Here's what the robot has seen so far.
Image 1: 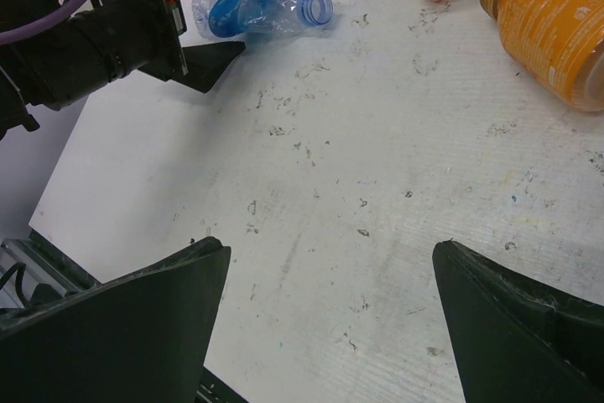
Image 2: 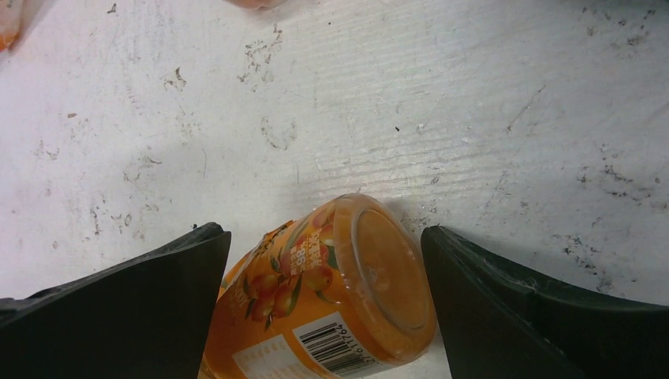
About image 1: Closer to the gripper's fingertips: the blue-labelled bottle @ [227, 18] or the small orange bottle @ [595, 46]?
small orange bottle
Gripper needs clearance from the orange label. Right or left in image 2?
right
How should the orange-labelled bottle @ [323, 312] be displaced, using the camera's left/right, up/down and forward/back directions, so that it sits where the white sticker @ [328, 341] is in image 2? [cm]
0.1 to the right / 1.0 down / 0.1 forward
